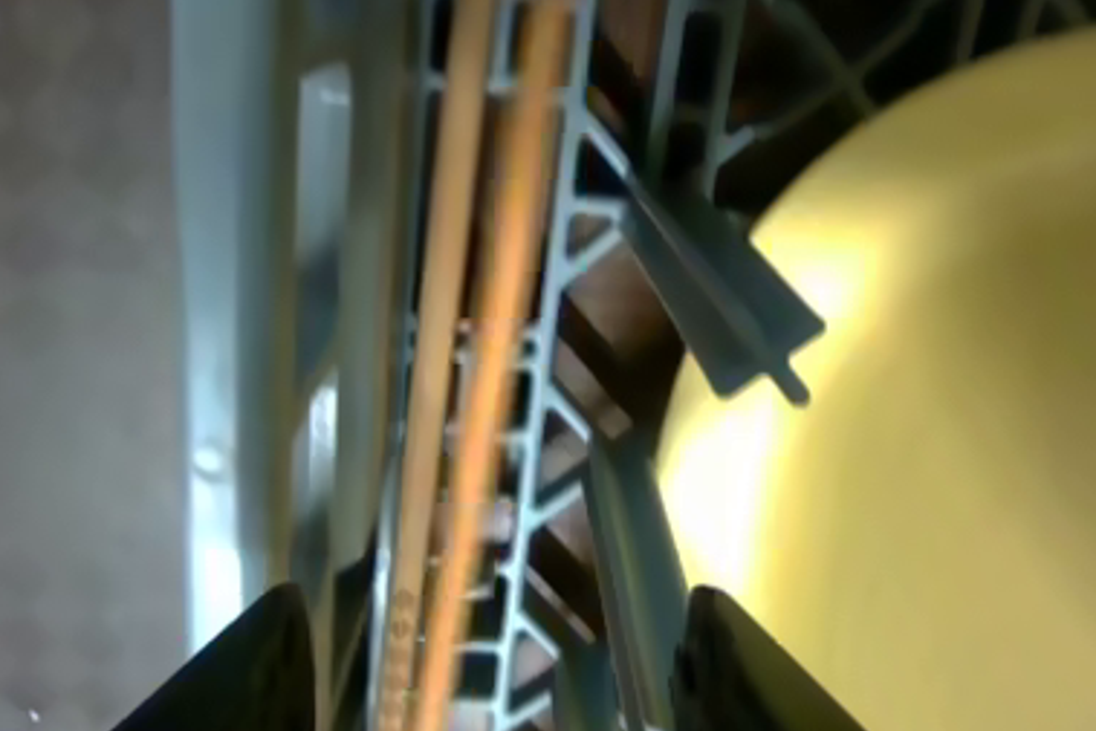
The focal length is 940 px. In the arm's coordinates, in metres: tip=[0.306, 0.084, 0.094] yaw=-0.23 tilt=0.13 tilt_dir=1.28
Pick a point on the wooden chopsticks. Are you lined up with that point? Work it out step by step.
Wooden chopsticks: pixel (495, 244)
Going straight down, the gripper lands at: (485, 363)
Gap right in the picture ≈ 0.002 m
Gap up in the picture ≈ 0.024 m
Picture right, in the arm's axes = (cos(yaw), sin(yaw)) = (cos(-0.23), sin(-0.23)) = (0.974, -0.228)
Picture up, in the arm's axes = (-sin(yaw), cos(yaw)) = (0.228, 0.974)
Move = gap right · picture right + gap up · picture up = 0.002 · (0.974, -0.228) + 0.024 · (0.228, 0.974) = (0.007, 0.023) m
New position = tip + move = (0.306, 0.084) + (0.007, 0.023) = (0.313, 0.107) m
Length of the move = √(0.007² + 0.023²) = 0.024 m
Lined up (within 0.02 m)? 0.024 ≥ 0.02, so no
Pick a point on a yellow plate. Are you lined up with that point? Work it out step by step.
Yellow plate: pixel (1074, 391)
Going straight down, the gripper lands at: (485, 363)
Gap right in the picture ≈ 0.116 m
Gap up in the picture ≈ -0.006 m
Picture right, in the arm's axes = (cos(yaw), sin(yaw)) = (cos(-0.23), sin(-0.23)) = (0.974, -0.228)
Picture up, in the arm's axes = (-sin(yaw), cos(yaw)) = (0.228, 0.974)
Move = gap right · picture right + gap up · picture up = 0.116 · (0.974, -0.228) + (-0.006) · (0.228, 0.974) = (0.112, -0.032) m
New position = tip + move = (0.306, 0.084) + (0.112, -0.032) = (0.418, 0.052) m
Length of the move = √(0.112² + (-0.032)²) = 0.116 m
Lined up (within 0.02 m)? 0.116 ≥ 0.02, so no
